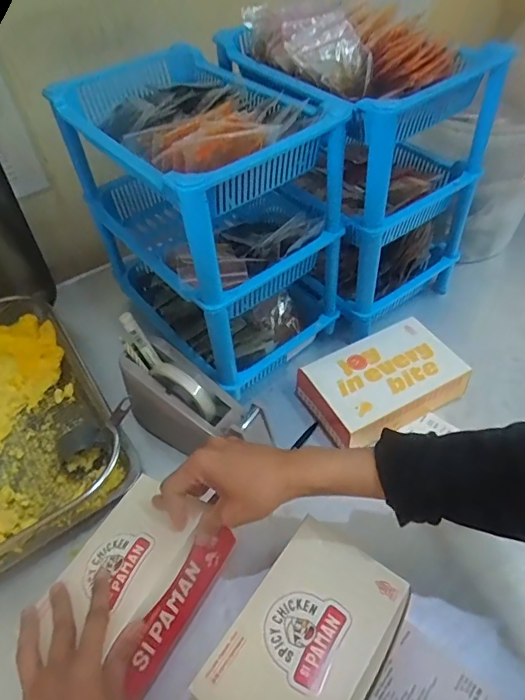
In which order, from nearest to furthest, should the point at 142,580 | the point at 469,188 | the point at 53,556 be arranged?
the point at 142,580, the point at 53,556, the point at 469,188

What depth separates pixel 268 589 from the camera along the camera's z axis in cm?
46.0

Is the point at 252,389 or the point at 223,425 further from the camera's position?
the point at 252,389

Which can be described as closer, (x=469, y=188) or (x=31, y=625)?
(x=31, y=625)

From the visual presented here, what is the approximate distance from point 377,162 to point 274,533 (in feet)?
1.32

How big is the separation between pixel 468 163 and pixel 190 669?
25.34 inches

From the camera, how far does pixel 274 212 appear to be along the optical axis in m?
0.65

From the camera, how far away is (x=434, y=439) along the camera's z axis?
1.344 ft

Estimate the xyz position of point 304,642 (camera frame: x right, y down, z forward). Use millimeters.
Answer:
(35, 244, 428)

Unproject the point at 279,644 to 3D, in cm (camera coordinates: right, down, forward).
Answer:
(1.4, 24.5, 42.8)

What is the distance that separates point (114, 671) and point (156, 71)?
2.062ft

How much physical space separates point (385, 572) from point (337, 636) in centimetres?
6.9

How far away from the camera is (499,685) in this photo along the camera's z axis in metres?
0.45

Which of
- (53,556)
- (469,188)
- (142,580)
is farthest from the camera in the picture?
(469,188)

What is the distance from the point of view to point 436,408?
63.8cm

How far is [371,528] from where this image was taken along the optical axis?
53.5cm

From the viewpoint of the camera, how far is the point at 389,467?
0.41m

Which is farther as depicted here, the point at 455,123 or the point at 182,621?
the point at 455,123

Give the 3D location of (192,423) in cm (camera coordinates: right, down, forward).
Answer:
(-8.0, 8.3, 57.5)

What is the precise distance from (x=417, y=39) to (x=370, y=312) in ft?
1.07

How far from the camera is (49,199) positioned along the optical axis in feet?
2.51

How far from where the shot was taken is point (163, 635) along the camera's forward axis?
456 mm

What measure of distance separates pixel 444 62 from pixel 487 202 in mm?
220
